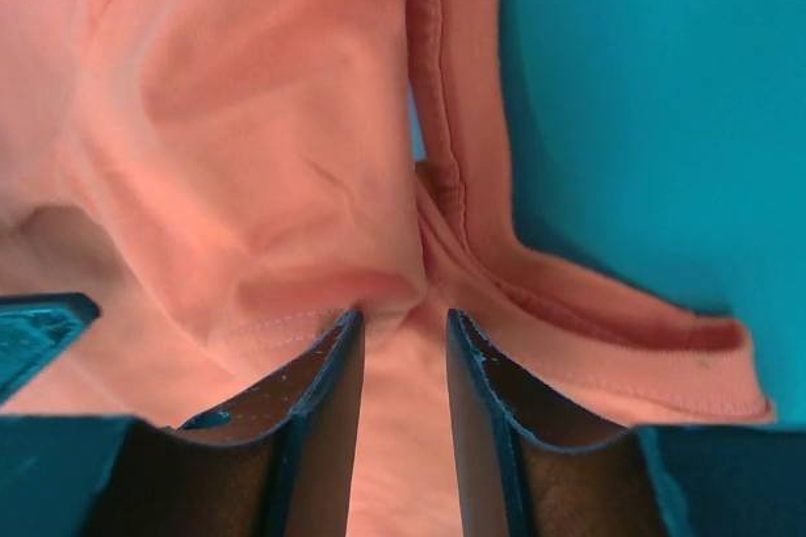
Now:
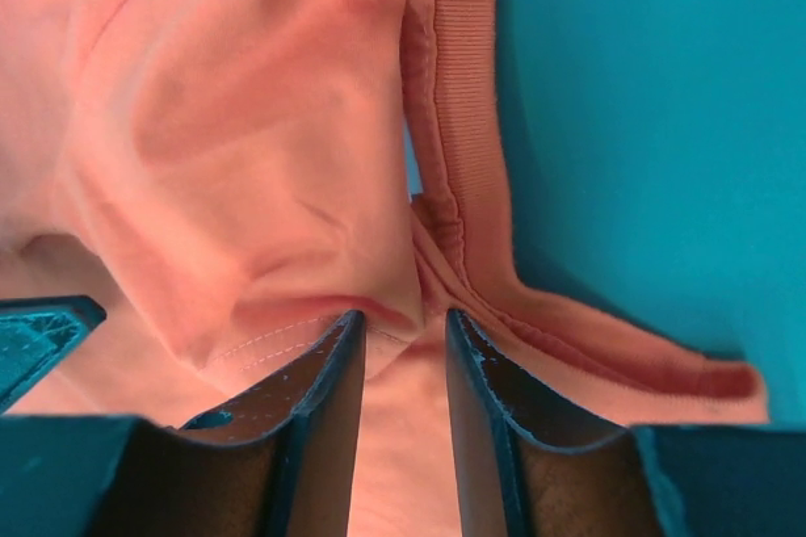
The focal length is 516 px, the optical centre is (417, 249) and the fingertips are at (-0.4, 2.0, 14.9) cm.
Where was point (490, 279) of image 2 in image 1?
[489, 241]
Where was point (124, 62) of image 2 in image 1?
[134, 24]
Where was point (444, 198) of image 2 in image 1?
[447, 164]
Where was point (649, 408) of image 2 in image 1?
[641, 366]
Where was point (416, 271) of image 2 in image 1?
[419, 236]
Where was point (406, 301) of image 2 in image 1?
[408, 268]
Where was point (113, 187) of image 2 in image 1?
[120, 152]
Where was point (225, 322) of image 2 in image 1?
[227, 298]
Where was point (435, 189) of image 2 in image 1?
[438, 155]
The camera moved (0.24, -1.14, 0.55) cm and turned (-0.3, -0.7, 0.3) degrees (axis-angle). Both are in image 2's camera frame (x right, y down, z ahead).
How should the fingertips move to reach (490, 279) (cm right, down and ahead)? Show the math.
Same point in image 1: (489, 241)
Lens distortion: small
With the camera's turn undone = (489, 241) rotated by (0.3, 0.7, -0.3) degrees = (495, 238)
Disparity in y = 238 - 279 = -41 px
Pixels from centre = 238 - 249 = -11 px
Depth = (focal length * move down - pixels from centre * move ahead) / disparity = (516 * (-1.14) - (-11) * 0.55) / (-41) = (-588.24 - (-6.05)) / (-41) = -582.19 / (-41) = 14.2 cm
Right of the camera = (x - centre x) * depth / focal length = (490 - 417) * 14.2 / 516 = 2.0 cm
Down from the camera = (y - centre y) * depth / focal length = (279 - 249) * 14.2 / 516 = 0.8 cm
Offset = (right, down, depth) - fingertips = (2.0, 0.8, 14.2) - (-0.4, 2.0, 14.9) = (2.4, -1.2, -0.7) cm
Is that point where the fingertips would close? maybe
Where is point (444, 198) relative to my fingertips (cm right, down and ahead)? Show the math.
Same point in image 1: (447, 164)
Lens distortion: small
With the camera's turn undone = (447, 164) rotated by (0.3, 0.7, -0.3) degrees = (453, 161)
Disparity in y = 161 - 198 = -37 px
Pixels from centre = 161 - 249 = -88 px
Depth = (focal length * move down - pixels from centre * move ahead) / disparity = (516 * (-1.14) - (-88) * 0.55) / (-37) = (-588.24 - (-48.4)) / (-37) = -539.84 / (-37) = 14.6 cm
Right of the camera = (x - centre x) * depth / focal length = (444 - 417) * 14.6 / 516 = 0.8 cm
Down from the camera = (y - centre y) * depth / focal length = (198 - 249) * 14.6 / 516 = -1.4 cm
Offset = (right, down, depth) - fingertips = (0.8, -1.4, 14.6) - (-0.4, 2.0, 14.9) = (1.2, -3.4, -0.3) cm
Is that point where the fingertips would close? no
